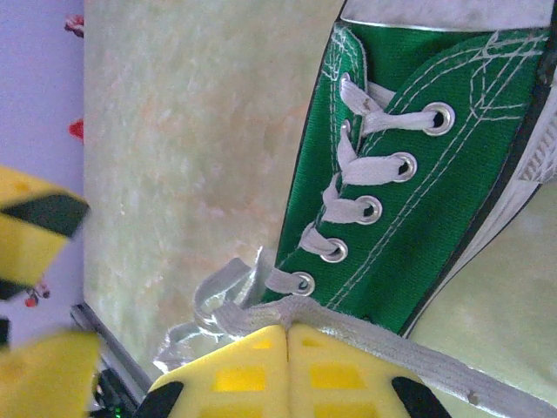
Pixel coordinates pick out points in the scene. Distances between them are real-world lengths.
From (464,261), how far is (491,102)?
50 millimetres

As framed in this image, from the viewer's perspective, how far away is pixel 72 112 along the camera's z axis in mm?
584

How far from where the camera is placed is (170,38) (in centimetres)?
30.2

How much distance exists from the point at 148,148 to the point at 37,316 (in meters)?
0.453

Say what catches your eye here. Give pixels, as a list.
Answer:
- lace strand (452, 377)

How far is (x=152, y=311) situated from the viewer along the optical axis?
345mm

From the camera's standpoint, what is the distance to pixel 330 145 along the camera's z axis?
14.0 cm

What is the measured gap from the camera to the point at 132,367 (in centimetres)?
39.3

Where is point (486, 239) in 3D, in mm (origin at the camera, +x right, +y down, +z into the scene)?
(66, 10, 107)

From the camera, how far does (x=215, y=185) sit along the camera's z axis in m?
0.252

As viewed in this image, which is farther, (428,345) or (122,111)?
(122,111)

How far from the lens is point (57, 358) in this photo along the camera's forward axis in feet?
0.278

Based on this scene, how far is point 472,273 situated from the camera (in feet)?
0.410

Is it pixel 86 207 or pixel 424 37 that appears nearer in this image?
pixel 424 37

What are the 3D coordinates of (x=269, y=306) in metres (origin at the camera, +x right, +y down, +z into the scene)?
(-0.003, 0.027, 0.093)

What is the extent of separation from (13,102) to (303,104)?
56.7 cm

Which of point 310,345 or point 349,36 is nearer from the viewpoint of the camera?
point 310,345
